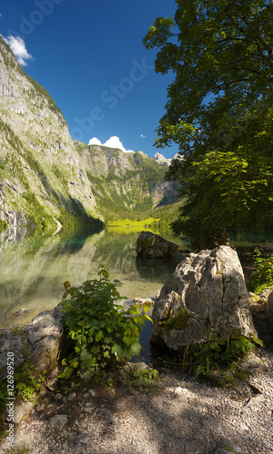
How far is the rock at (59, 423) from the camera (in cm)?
350.8
